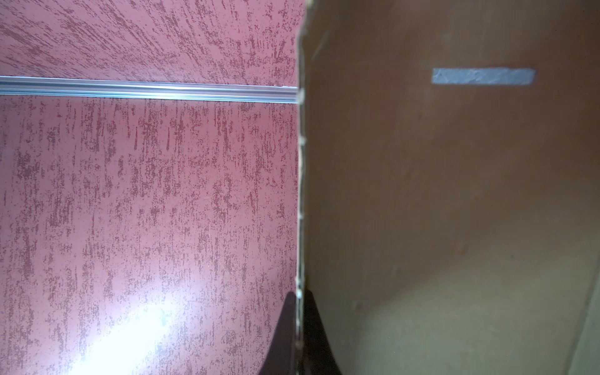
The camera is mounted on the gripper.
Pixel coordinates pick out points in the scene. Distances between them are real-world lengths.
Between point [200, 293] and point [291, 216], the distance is 33.6 cm.
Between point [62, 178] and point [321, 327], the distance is 83.0 cm.
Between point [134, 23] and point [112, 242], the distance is 52.2 cm.
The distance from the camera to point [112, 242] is 58.7 cm.
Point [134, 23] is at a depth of 39.5 cm.
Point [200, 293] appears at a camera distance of 61.1 cm.
